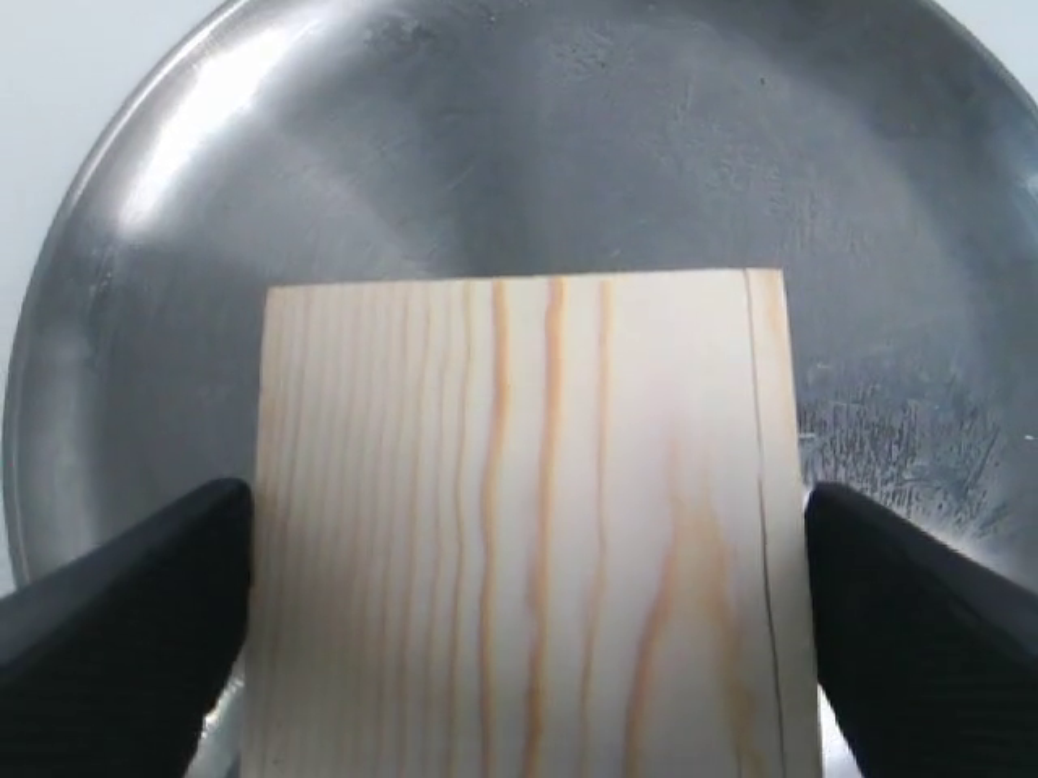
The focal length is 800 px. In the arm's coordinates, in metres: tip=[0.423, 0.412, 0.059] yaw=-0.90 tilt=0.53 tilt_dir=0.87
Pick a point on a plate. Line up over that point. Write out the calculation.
Plate: pixel (845, 145)
Going straight down, the gripper lands at: (527, 581)
Offset right in the image ≈ 0.071 m
Offset up in the image ≈ 0.099 m
Image right, in the arm's axes = (cos(yaw), sin(yaw)) = (cos(-0.90), sin(-0.90)) = (0.622, -0.783)
Image up, in the arm's axes = (-sin(yaw), cos(yaw)) = (0.783, 0.622)
Move = offset right × image right + offset up × image up = 0.071 × (0.622, -0.783) + 0.099 × (0.783, 0.622) = (0.122, 0.006) m
New position = tip + move = (0.423, 0.412) + (0.122, 0.006) = (0.545, 0.418) m
Distance to move = √(0.122² + 0.006²) = 0.122 m
Lined up before moving (within 0.02 m)? 0.122 ≥ 0.02, so no
